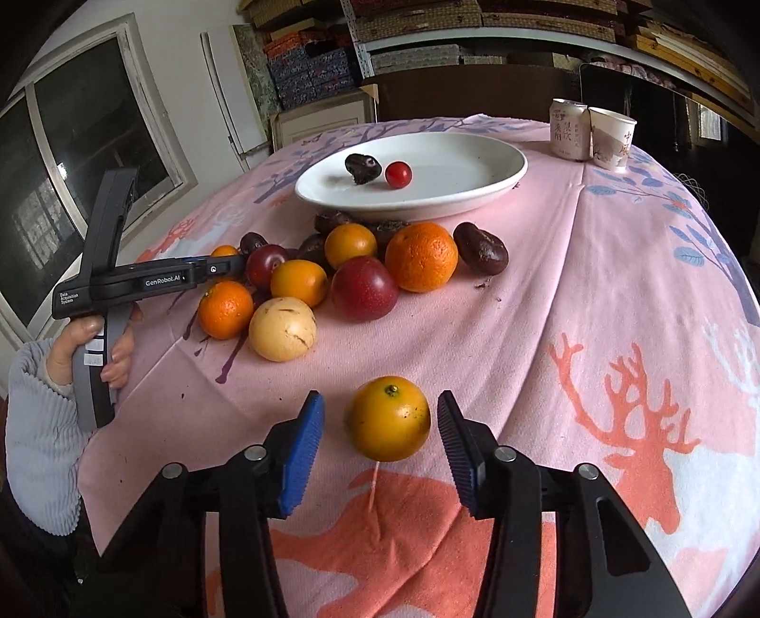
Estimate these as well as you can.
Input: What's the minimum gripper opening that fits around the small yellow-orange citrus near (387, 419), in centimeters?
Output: 3.4 centimeters
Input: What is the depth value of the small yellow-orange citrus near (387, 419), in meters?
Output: 0.105 meters
